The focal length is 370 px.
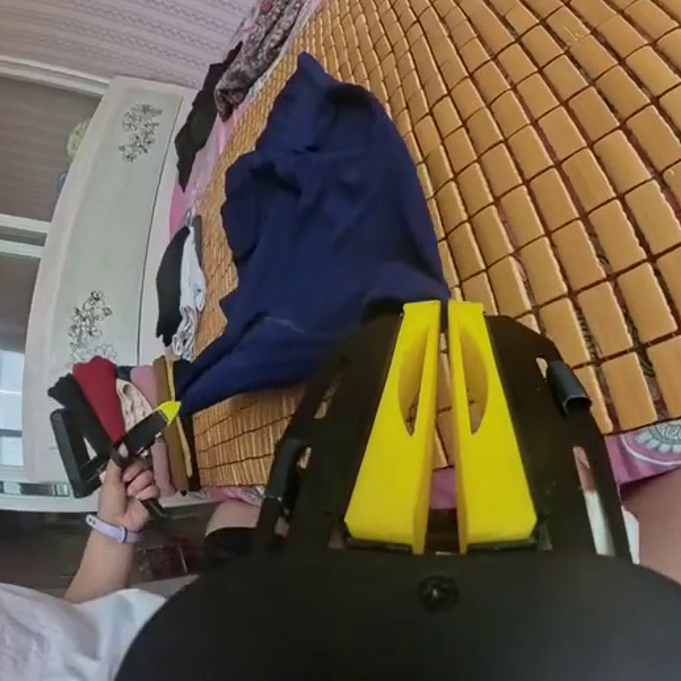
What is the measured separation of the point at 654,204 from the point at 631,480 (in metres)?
0.148

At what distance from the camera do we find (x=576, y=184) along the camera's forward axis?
5.96 inches

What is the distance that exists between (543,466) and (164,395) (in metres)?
0.892

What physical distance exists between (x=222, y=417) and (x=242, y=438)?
0.102m

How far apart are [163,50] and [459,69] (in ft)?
6.188

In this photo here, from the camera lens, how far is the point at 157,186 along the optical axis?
1376 millimetres

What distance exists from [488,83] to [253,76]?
0.759 m

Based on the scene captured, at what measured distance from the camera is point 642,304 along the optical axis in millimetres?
126

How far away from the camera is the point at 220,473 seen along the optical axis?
64.8 centimetres

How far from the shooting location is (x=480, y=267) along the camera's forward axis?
0.669 ft

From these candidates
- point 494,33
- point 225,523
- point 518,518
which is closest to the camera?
point 518,518

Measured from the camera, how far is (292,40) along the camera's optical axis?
1.981 ft

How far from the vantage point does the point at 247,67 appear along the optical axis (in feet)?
2.370

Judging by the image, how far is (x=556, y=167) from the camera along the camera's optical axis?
161 millimetres

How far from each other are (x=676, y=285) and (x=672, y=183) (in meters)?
0.049

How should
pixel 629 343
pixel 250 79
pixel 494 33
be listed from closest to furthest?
pixel 629 343 → pixel 494 33 → pixel 250 79

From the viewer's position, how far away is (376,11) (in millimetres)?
345

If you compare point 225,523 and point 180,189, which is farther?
point 180,189

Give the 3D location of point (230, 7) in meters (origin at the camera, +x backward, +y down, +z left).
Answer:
(-1.213, -1.406, 0.595)

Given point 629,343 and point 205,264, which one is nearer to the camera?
point 629,343

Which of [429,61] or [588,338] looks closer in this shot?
[588,338]

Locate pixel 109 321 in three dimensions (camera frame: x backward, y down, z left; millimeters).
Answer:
(-1164, -46, 790)

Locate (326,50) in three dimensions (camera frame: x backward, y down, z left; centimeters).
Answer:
(-43.9, -41.1, 4.5)
